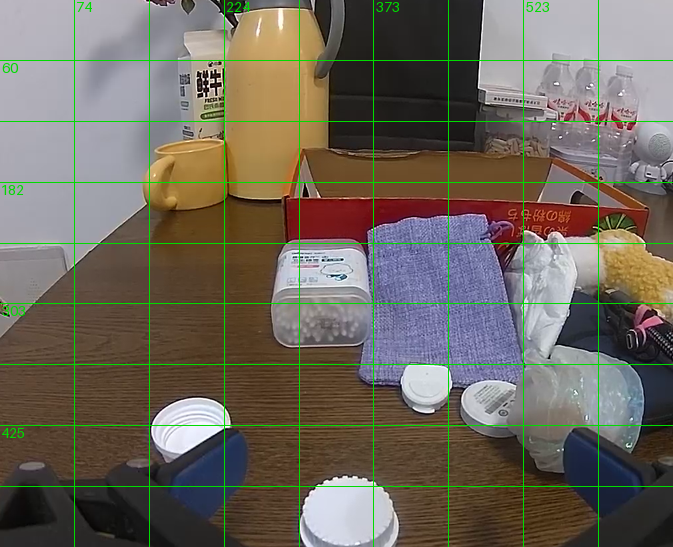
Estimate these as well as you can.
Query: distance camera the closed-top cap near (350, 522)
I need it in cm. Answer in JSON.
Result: {"value_cm": 18.0}
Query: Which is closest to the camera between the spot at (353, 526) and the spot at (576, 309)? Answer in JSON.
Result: {"value": "spot at (353, 526)"}
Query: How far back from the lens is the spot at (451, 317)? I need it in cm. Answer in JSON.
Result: {"value_cm": 32.4}
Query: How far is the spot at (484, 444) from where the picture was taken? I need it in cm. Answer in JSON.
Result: {"value_cm": 23.7}
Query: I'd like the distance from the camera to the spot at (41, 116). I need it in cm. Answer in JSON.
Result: {"value_cm": 86.5}
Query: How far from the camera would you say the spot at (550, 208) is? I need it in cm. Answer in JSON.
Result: {"value_cm": 39.2}
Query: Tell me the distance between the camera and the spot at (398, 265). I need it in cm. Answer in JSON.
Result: {"value_cm": 35.3}
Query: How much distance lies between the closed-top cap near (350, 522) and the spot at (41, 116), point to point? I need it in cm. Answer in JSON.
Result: {"value_cm": 101.9}
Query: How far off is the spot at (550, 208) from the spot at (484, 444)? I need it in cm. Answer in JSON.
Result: {"value_cm": 23.7}
